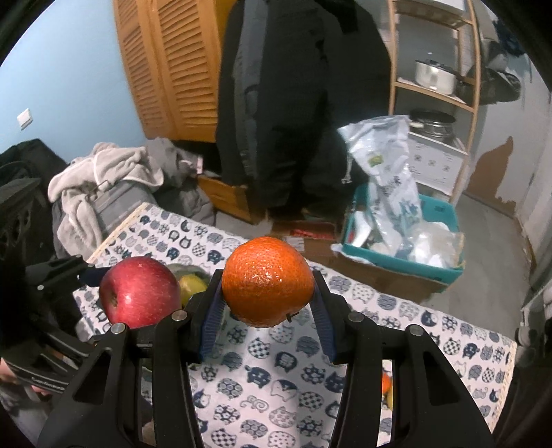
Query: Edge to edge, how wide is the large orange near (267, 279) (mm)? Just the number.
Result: 42
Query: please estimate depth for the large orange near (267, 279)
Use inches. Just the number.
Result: 3.5
